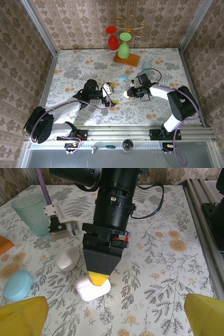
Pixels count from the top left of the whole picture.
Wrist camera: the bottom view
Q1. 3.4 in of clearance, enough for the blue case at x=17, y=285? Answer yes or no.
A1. yes

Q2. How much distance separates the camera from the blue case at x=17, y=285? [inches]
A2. Approximately 10.1 in.

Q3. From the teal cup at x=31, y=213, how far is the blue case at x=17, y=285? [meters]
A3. Looks like 0.169 m.

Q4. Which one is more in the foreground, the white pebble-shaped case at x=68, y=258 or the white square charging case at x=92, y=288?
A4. It's the white square charging case.

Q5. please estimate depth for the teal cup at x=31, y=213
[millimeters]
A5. Roughly 321 mm from the viewpoint.

